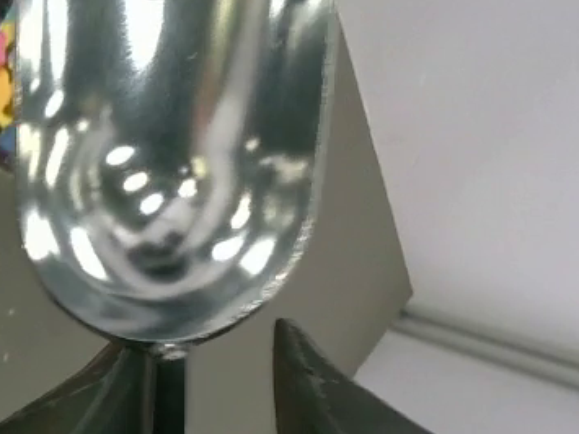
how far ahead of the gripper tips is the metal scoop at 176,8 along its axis 2.6 cm
